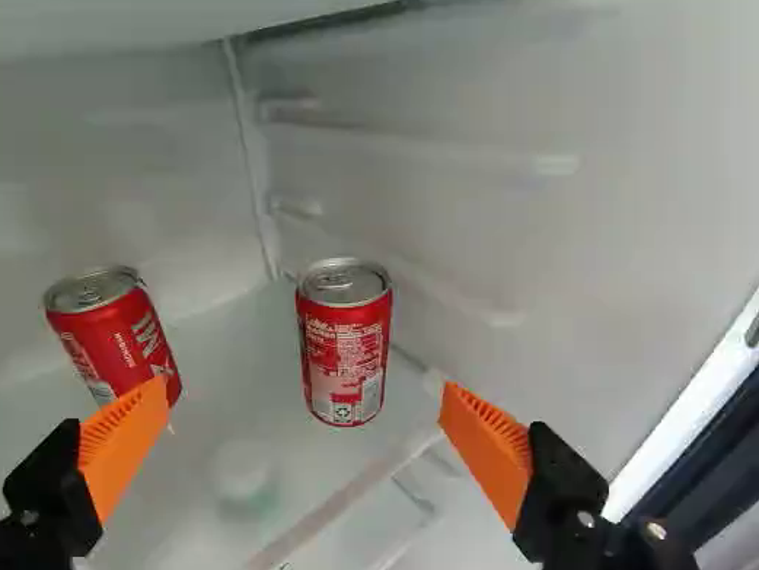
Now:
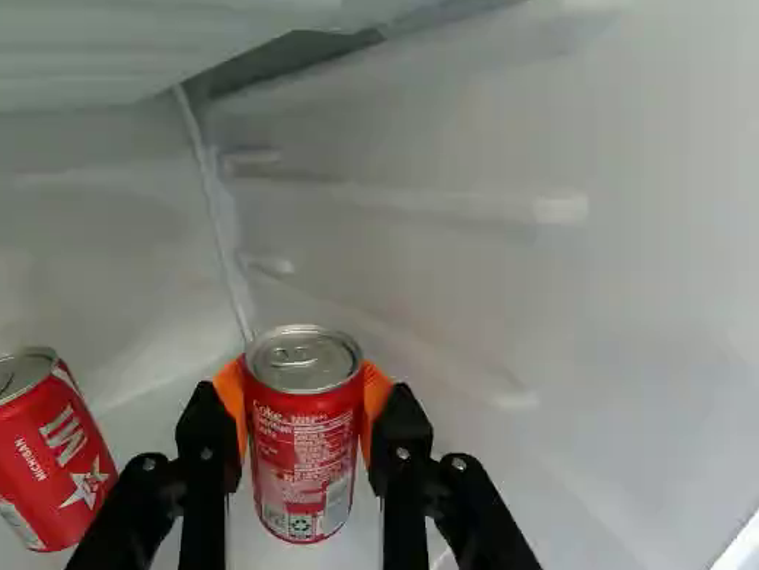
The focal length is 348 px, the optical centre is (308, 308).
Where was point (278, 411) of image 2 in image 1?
[325, 322]
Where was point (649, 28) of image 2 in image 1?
[635, 24]
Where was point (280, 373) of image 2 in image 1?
[324, 293]
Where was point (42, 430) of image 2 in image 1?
[133, 328]
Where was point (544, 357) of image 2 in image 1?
[530, 285]
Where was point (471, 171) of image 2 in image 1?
[489, 129]
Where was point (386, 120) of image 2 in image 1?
[421, 78]
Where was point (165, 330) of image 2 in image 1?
[203, 262]
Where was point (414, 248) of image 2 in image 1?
[435, 194]
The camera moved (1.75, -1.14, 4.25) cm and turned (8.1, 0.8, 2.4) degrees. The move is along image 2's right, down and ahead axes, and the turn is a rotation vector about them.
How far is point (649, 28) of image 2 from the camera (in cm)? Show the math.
In image 1: (635, 24)
Lens distortion: too large to triangulate
Depth by eye ≈ 8.9 cm
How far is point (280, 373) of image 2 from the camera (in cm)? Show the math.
In image 1: (324, 293)
Lens distortion: small
With the camera's turn undone = (324, 293) rotated by (-8.1, -0.8, -2.4) degrees = (320, 342)
Shift in x = 320 - 280 = 40 px
Pixels from centre = 320 - 308 = 12 px
Depth = (focal length × move right - pixels from centre × move ahead) / shift = (348 × 1.75 - 12 × 4.25) / 40 = (609 - 51) / 40 = 558 / 40 = 13.9 cm
